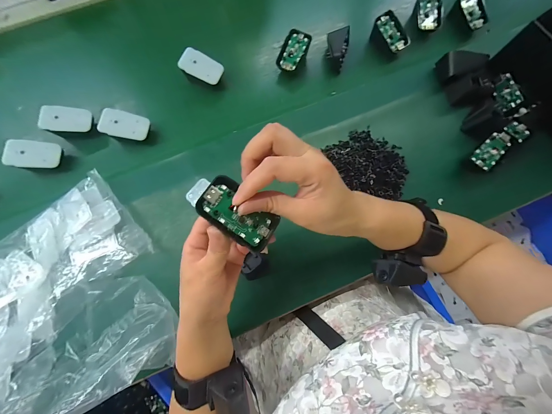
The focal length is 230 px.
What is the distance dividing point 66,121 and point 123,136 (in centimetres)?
10.1

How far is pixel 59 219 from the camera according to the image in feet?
1.119

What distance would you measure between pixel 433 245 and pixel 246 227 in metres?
0.201

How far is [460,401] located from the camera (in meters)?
0.167

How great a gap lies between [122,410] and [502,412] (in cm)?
59.7

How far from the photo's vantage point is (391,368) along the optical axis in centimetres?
21.6

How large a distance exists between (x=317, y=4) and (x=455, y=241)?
96.8 cm

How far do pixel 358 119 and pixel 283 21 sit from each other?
0.673 m

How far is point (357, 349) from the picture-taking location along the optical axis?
0.241 m

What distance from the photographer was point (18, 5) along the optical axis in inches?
17.05

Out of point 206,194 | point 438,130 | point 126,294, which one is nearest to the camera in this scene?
point 206,194

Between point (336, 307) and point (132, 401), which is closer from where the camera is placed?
point (336, 307)

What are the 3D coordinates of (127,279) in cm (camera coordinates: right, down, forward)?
(-21.1, 10.3, 33.1)

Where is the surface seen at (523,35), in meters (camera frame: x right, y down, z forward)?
(0.381, -0.264, 0.359)

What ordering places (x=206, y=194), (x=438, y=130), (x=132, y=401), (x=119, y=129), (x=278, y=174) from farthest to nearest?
(x=132, y=401) → (x=438, y=130) → (x=119, y=129) → (x=206, y=194) → (x=278, y=174)

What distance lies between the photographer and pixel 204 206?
7.86 inches

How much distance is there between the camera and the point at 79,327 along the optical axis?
33.1 centimetres

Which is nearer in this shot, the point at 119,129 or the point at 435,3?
the point at 119,129

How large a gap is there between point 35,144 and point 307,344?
51.1 cm

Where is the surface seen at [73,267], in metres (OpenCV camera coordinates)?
(-0.255, 0.077, 0.294)

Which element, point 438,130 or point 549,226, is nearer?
point 438,130

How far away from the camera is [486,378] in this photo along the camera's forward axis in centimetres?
17.5

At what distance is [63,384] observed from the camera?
0.956 ft
